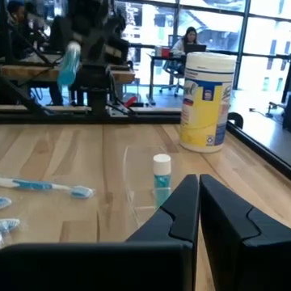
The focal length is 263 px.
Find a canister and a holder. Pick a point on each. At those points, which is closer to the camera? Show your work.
Canister: at (205, 113), depth ≈ 55.4 cm
Holder: at (158, 193), depth ≈ 35.1 cm
Comparison: 35.1 < 55.4
Closer: holder
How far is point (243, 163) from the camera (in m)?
0.554
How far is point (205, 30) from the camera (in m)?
4.658
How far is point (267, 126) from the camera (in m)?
3.643
